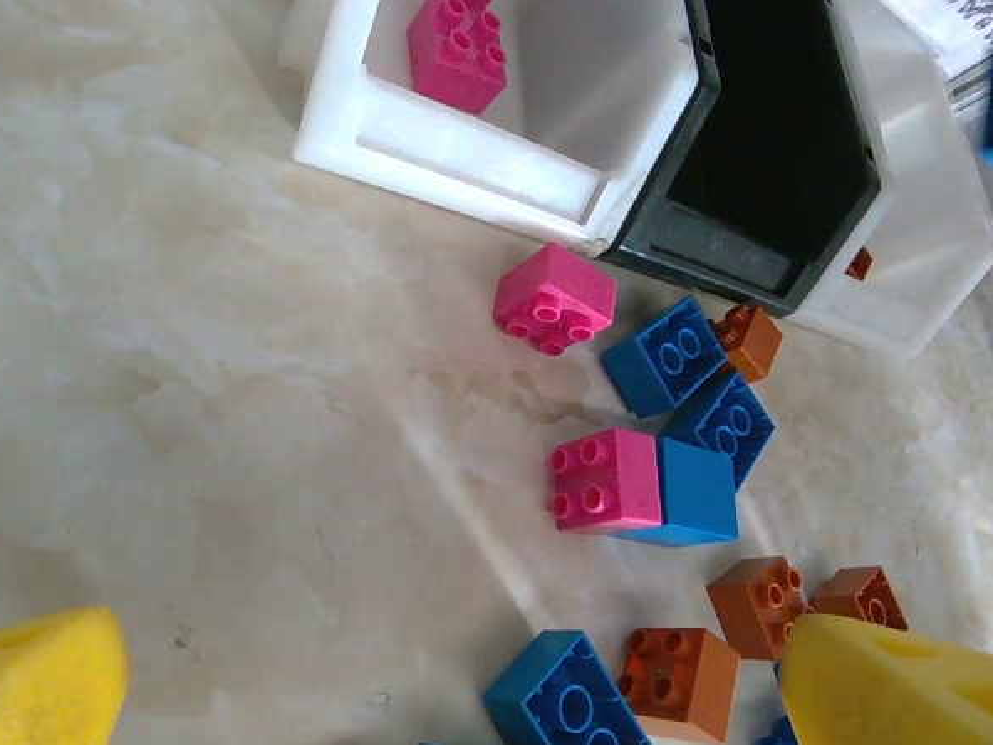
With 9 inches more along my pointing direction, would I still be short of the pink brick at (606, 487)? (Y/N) N.
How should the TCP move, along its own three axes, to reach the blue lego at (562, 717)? 1.3 inches right, 3.9 inches down, 2.7 inches forward.
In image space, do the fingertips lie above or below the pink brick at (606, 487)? Below.
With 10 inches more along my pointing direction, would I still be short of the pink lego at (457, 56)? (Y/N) N.
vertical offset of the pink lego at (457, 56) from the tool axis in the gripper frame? 3.2 inches up.
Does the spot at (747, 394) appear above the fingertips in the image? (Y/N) Y.
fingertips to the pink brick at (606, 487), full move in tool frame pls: 2.0 inches right, 1.9 inches down, 4.6 inches forward.
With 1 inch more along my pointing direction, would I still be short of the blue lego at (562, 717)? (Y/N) Y.
